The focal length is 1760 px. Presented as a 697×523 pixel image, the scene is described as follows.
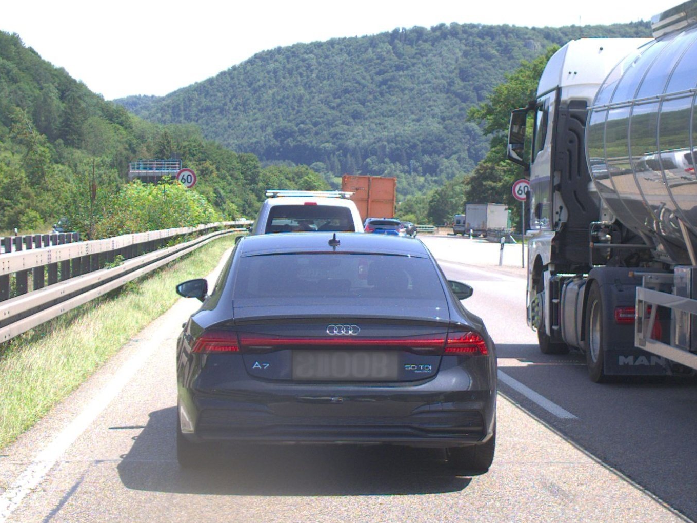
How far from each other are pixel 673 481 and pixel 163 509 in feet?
10.1

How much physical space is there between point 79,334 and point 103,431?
6648mm

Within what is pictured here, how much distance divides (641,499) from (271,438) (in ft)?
6.81

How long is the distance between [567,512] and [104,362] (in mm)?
8791

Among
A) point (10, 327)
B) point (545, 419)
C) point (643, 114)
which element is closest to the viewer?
point (545, 419)

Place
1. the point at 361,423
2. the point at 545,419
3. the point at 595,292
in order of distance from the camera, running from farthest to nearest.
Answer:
the point at 595,292 > the point at 545,419 > the point at 361,423

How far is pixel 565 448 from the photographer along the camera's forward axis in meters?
11.8

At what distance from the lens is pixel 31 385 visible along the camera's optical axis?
45.9 ft

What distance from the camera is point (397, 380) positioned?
9.27m

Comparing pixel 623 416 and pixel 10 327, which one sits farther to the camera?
pixel 10 327

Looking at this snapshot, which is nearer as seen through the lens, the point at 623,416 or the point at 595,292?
the point at 623,416

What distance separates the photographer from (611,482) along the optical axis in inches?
405

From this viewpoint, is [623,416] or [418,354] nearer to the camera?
[418,354]

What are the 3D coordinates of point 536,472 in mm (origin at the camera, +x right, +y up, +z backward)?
(1125, -1257, -10592)

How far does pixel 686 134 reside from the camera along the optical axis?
563 inches

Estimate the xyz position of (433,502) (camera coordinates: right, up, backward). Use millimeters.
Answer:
(454, -1277, -9411)

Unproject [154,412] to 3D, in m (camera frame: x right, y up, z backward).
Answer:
(-1.51, -1.17, -13.63)

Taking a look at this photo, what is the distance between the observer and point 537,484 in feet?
33.3

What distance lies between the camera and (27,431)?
1185cm

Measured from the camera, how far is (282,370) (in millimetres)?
9394

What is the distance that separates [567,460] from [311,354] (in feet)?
8.95

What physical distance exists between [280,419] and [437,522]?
3.26 feet

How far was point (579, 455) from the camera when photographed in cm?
1153
